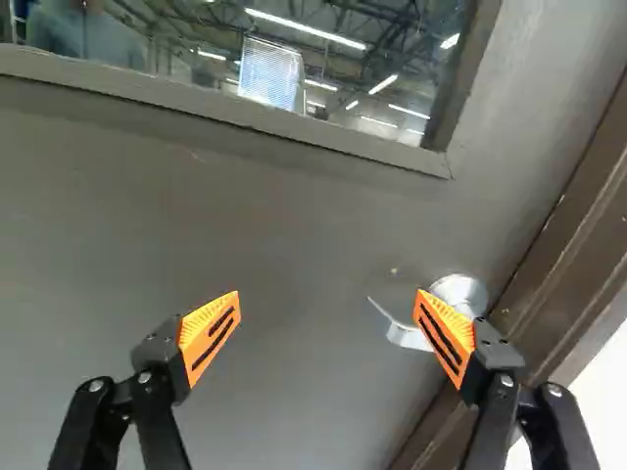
closest between point (497,218) and point (341,74): Point (341,74).
point (563,108) z-depth: 0.218 m.
point (222,181) distance from viewpoint: 0.228 m.
closer to camera (point (182,275) vs point (163,135)): Point (163,135).
point (163,135) distance from point (563,108): 0.383 m.
measured depth of point (117,240): 0.244 m.
